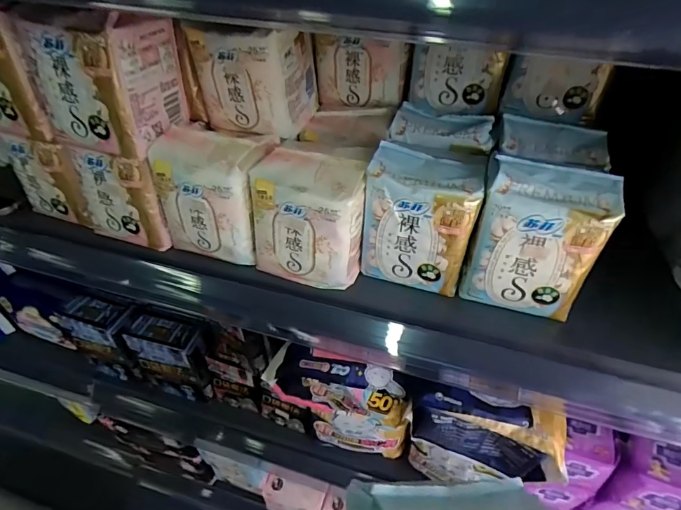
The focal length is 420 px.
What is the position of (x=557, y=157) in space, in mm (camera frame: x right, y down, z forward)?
(200, -90, 386)

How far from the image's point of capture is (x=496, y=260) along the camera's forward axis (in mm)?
352

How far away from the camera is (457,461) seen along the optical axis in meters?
0.47

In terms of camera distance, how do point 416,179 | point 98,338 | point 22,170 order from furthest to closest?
point 98,338, point 22,170, point 416,179

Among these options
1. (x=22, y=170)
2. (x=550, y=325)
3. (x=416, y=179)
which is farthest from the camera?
(x=22, y=170)

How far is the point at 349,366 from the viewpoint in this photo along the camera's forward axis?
43.4 centimetres

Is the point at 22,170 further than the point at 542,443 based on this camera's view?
Yes

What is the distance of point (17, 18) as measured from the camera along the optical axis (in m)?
0.33

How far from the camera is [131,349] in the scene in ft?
2.00

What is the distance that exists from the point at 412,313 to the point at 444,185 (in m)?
0.15

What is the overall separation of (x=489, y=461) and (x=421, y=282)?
20.6 cm

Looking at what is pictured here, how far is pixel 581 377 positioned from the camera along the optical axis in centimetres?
59.1

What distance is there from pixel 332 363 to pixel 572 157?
302 mm

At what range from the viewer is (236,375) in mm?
584

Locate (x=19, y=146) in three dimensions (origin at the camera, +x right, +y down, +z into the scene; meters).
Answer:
(-0.326, -0.111, 0.428)

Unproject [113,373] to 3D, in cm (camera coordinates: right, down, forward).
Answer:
(-36.4, 18.9, 67.4)

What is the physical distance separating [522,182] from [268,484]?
0.66m

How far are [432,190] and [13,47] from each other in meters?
0.37

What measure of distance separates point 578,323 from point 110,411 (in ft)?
2.39

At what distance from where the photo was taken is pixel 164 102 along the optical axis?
39.5 cm

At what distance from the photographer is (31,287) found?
0.77 metres

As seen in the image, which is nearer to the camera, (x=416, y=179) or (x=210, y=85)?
(x=416, y=179)
